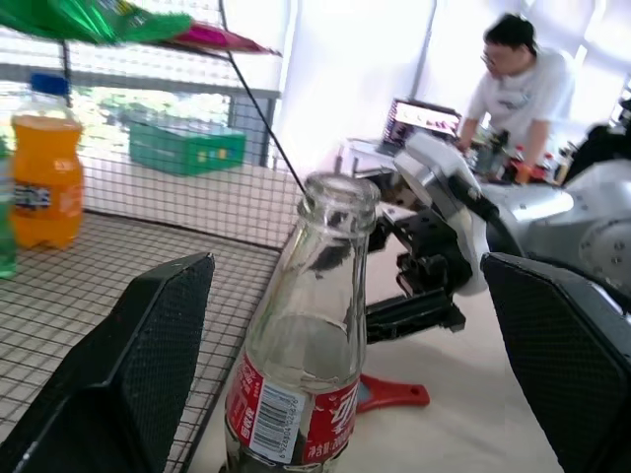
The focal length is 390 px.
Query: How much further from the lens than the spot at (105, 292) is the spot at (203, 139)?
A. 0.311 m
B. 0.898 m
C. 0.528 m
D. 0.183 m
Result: A.
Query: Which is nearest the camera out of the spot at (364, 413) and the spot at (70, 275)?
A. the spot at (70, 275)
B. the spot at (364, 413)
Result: B.
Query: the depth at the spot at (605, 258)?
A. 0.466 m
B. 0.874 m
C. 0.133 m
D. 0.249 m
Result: D.
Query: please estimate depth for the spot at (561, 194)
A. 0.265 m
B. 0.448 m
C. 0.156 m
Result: A.
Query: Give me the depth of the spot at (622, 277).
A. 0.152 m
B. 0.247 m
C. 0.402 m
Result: B.
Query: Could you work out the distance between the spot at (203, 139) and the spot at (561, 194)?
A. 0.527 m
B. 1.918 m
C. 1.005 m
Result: A.
